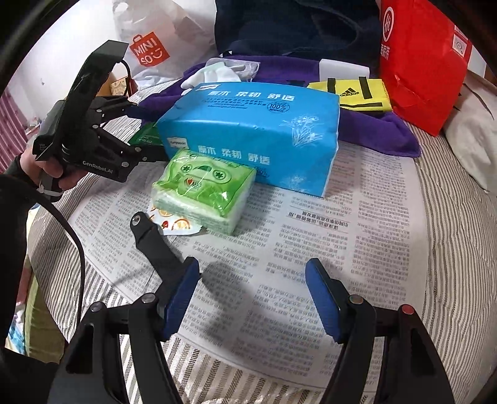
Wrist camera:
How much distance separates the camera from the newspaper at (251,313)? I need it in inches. 4.4 in
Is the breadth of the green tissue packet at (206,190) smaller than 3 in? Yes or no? yes
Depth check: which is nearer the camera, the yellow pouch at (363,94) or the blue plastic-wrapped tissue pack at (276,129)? the blue plastic-wrapped tissue pack
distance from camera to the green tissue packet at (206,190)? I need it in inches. 5.1 in
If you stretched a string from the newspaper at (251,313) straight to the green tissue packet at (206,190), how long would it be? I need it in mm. 88 mm
